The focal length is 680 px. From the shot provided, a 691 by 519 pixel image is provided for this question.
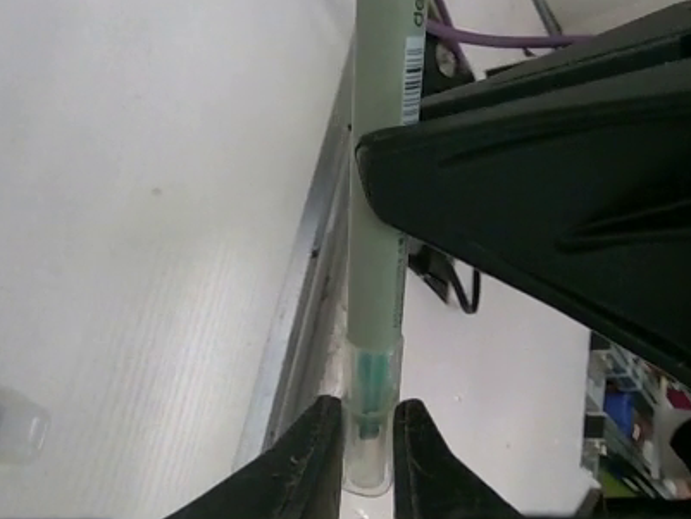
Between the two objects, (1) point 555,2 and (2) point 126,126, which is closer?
(2) point 126,126

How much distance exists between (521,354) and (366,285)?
0.564 m

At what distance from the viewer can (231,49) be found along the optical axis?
0.367 meters

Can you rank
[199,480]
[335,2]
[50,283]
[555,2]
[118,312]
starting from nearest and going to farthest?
[50,283] → [118,312] → [199,480] → [335,2] → [555,2]

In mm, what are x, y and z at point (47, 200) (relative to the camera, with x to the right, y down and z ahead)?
(-116, -22, 272)

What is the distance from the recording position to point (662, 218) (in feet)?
0.351

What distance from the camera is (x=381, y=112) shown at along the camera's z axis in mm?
109

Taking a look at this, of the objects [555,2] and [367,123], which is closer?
[367,123]

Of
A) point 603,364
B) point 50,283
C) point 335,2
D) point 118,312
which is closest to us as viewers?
point 50,283

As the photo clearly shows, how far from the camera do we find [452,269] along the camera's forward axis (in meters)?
0.528

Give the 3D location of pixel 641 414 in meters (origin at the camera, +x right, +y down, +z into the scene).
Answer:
(0.450, 0.234, 0.976)

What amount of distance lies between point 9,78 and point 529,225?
22.9 centimetres

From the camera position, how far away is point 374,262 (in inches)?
4.73

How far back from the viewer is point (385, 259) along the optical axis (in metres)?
0.120

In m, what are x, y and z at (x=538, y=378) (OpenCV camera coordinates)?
(0.203, 0.125, 0.689)

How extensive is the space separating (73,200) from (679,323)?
238 millimetres

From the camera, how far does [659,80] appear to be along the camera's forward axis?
10.0 cm

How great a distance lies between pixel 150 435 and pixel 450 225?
0.228 meters

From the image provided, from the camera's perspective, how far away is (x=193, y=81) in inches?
13.47

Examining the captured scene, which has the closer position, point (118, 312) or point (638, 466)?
point (118, 312)

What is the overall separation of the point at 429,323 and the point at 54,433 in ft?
0.998

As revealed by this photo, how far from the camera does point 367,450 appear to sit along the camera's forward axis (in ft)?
0.475

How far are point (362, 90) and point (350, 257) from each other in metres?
0.029
